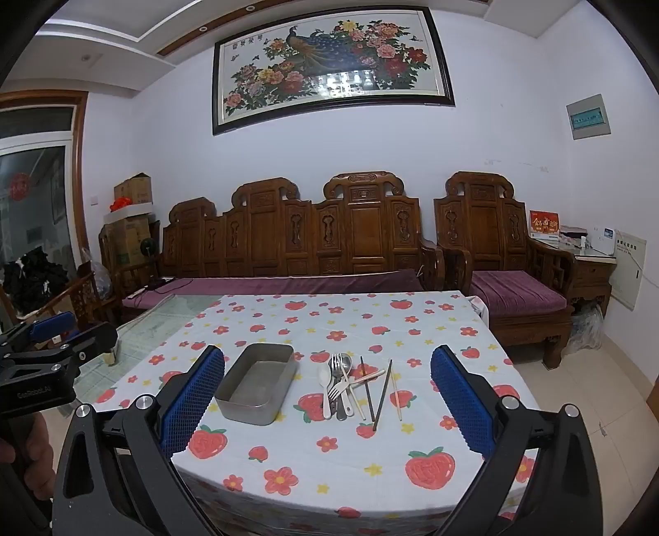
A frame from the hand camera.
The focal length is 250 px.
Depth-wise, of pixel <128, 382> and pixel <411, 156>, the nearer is pixel <128, 382>.
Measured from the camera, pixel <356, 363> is 1.9ft away.
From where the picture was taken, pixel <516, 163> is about 4.2ft away.
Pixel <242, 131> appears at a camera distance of 5.3ft.
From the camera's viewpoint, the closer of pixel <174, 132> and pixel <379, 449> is pixel <379, 449>.
